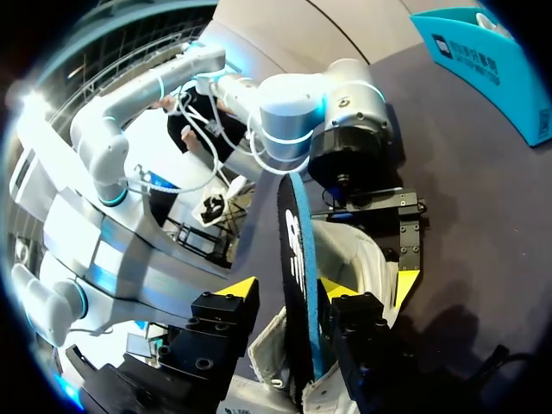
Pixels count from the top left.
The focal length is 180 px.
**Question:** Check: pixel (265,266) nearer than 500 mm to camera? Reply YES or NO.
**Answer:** YES

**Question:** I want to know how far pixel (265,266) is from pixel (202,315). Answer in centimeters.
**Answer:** 27.0 cm

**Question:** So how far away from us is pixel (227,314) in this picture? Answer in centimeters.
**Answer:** 7.5 cm

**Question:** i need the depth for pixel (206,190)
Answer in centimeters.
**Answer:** 256.9 cm

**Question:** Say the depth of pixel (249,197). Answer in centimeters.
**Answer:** 257.8 cm

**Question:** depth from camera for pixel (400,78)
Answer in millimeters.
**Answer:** 298 mm

